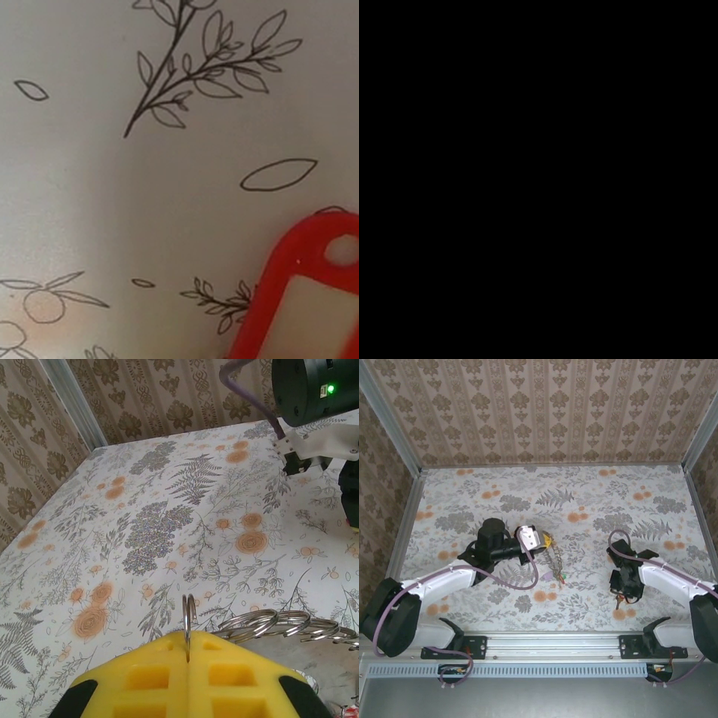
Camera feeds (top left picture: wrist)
the point at (86, 174) camera depth ... 0.09 m.
depth to the red-tagged key at (310, 310) ... 0.09 m.
lens-to-point at (16, 15) distance ... 0.08 m.
the point at (92, 254) depth (from camera) ... 0.09 m.
the point at (207, 128) depth from viewpoint ... 0.08 m.
spatial distance the point at (16, 15) to the red-tagged key at (310, 310) ... 0.06 m.
